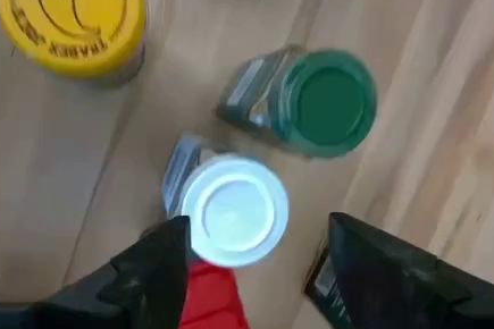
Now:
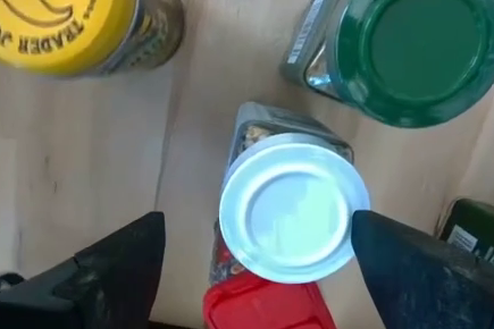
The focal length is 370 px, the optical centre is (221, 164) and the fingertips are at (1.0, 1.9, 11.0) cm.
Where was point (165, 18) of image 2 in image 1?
[140, 51]
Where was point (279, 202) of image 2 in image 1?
[227, 202]
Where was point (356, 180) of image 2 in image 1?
[281, 193]
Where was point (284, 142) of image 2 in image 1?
[233, 158]
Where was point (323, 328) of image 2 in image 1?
[236, 316]
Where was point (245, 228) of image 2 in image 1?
[201, 221]
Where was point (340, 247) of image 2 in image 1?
[264, 241]
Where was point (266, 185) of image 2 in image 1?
[219, 189]
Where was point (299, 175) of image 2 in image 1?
[243, 183]
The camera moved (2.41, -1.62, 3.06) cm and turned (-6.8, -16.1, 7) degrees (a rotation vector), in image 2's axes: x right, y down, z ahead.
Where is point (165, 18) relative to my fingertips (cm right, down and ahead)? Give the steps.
Match in image 1: (140, 51)
Lens distortion: small
Without the rotation = (140, 51) rotated by (6.8, 16.1, -7) degrees = (228, 9)
Shift in x = 228 - 165 = 63 px
Pixels from centre = 228 - 221 = 7 px
Depth = (focal length * move right - pixels from centre * move ahead) / shift = (370 * 2.41 - 7 * 3.06) / 63 = (891.7 - 21.42) / 63 = 870.28 / 63 = 13.8 cm
Right of the camera = (x - centre x) * depth / focal length = (165 - 221) * 13.8 / 370 = -2.1 cm
Down from the camera = (y - centre y) * depth / focal length = (18 - 164) * 13.8 / 370 = -5.4 cm
From the fingertips = (right, down, depth) - fingertips = (-2.1, -5.4, 13.8) - (1.0, 1.9, 11.0) = (-3.1, -7.3, 2.8) cm
Between the fingers? no
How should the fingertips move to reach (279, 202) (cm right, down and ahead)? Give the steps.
Match in image 1: (227, 202)
Lens distortion: small
Without the rotation = (227, 202) rotated by (6.8, 16.1, -7) degrees = (336, 151)
Shift in x = 336 - 279 = 57 px
Pixels from centre = 336 - 221 = 115 px
Depth = (focal length * move right - pixels from centre * move ahead) / shift = (370 * 2.41 - 115 * 3.06) / 57 = (891.7 - 351.9) / 57 = 539.8 / 57 = 9.5 cm
Right of the camera = (x - centre x) * depth / focal length = (279 - 221) * 9.5 / 370 = 1.5 cm
Down from the camera = (y - centre y) * depth / focal length = (202 - 164) * 9.5 / 370 = 1.0 cm
From the fingertips = (right, down, depth) - fingertips = (1.5, 1.0, 9.5) - (1.0, 1.9, 11.0) = (0.5, -0.9, -1.5) cm
Between the fingers? maybe
